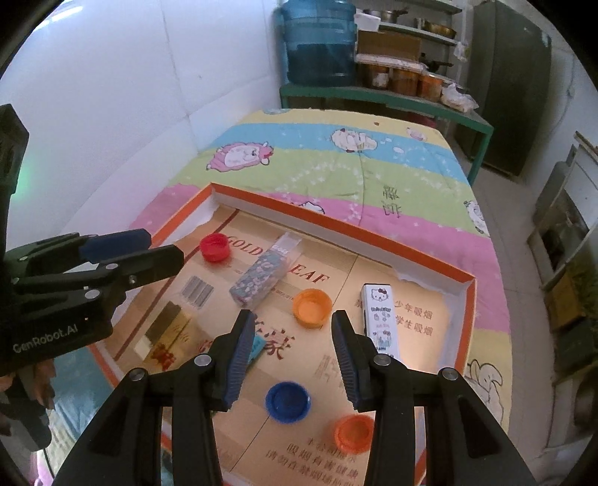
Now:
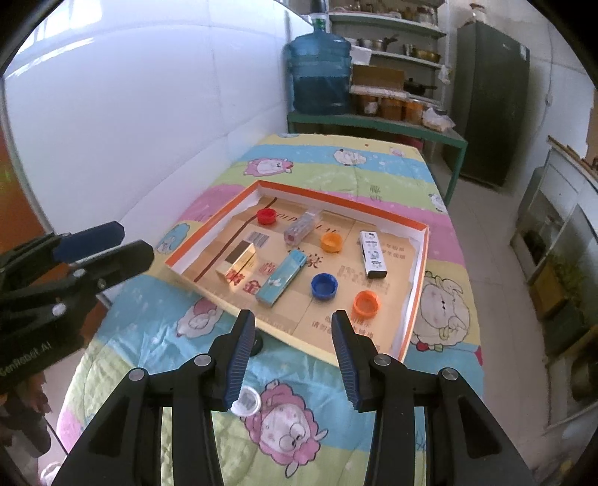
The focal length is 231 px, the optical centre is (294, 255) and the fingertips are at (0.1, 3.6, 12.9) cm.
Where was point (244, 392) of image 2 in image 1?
out of view
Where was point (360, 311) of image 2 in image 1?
[344, 440]
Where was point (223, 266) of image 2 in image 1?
[142, 345]
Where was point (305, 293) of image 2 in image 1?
[259, 405]
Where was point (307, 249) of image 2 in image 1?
[270, 318]
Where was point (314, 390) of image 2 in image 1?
out of view
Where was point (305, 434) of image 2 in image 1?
out of view
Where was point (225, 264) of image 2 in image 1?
[144, 342]
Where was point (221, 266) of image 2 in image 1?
[140, 344]
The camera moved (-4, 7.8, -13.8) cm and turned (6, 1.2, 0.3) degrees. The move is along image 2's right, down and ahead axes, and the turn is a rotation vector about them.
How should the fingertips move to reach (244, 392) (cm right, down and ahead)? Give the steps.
Same point in image 1: out of view, so can't triangulate
Depth by eye: about 18.9 cm
Right of the camera: about -4.7 cm
Down from the camera: about 13.0 cm
From the fingertips = (right, down, depth) - fingertips = (-4.7, 13.0, 18.9) - (0.1, 3.6, 12.9) = (-4.8, 9.4, 6.0) cm
Between the fingers? no
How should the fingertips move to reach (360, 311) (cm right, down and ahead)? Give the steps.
Same point in image 1: (344, 440)
Lens distortion: too large to triangulate
Depth by eye: about 23.4 cm
Right of the camera: about 7.1 cm
Down from the camera: about 5.9 cm
From the fingertips = (right, down, depth) - fingertips = (7.1, 5.9, 23.4) - (0.1, 3.6, 12.9) = (7.0, 2.3, 10.5) cm
Between the fingers? no
